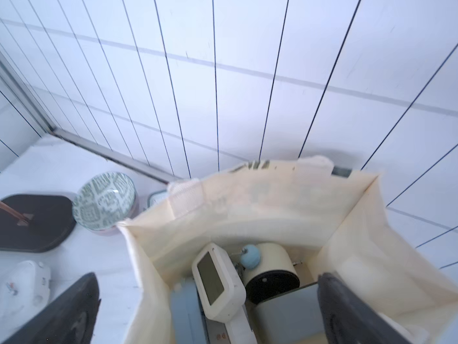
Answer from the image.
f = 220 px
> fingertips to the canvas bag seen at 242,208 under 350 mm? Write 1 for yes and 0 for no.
1
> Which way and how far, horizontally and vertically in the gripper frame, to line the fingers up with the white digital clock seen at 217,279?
right 9 mm / down 165 mm
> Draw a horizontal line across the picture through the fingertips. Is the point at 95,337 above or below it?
below
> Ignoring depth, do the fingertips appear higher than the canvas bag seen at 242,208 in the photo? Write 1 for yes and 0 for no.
0
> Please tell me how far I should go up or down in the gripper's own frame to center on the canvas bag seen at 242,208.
down 97 mm
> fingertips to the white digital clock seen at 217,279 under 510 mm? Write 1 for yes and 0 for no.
1
